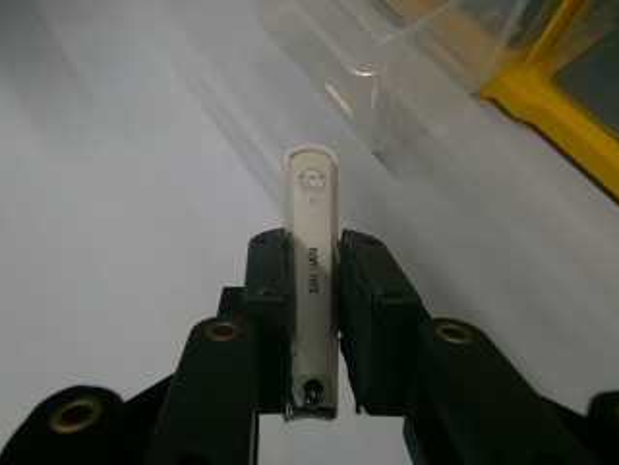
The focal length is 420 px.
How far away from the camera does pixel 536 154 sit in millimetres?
235

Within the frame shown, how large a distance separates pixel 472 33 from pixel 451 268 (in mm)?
105

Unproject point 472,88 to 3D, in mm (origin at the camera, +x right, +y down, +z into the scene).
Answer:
(80, -71, 214)

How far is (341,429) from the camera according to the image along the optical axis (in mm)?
190

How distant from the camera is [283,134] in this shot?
0.24m

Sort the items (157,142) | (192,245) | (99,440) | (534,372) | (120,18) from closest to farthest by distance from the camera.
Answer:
1. (99,440)
2. (534,372)
3. (192,245)
4. (157,142)
5. (120,18)

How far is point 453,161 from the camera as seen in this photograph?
0.23 metres

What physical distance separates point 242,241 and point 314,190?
135mm

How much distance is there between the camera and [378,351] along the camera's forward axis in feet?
0.25

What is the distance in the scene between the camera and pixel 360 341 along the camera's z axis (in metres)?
0.08

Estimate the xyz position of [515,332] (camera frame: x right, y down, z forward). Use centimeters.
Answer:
(9.5, 4.6, 20.3)

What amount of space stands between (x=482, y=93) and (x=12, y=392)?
0.30 meters

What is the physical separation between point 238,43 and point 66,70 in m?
0.12

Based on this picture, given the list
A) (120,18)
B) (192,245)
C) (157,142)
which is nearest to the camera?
(192,245)

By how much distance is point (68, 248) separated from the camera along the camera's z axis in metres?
0.22

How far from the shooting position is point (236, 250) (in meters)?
0.22

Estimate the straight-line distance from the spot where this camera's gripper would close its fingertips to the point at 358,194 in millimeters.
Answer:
123

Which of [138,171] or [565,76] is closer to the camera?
[565,76]

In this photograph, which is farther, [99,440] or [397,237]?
[397,237]

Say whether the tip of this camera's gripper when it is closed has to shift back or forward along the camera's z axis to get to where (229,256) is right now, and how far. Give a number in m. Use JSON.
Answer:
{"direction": "forward", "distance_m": 0.106}

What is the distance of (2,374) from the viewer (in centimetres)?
20.0

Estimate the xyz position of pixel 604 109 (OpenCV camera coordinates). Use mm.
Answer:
(138, -58, 210)

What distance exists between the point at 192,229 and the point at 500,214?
0.16 metres

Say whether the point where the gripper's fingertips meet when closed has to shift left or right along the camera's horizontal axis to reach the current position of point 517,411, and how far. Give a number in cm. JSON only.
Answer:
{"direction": "right", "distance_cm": 2.8}

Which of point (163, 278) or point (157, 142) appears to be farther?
point (157, 142)

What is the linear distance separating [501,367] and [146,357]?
182 mm

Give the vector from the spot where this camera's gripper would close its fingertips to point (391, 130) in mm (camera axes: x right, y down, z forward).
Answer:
(39, -56, 86)
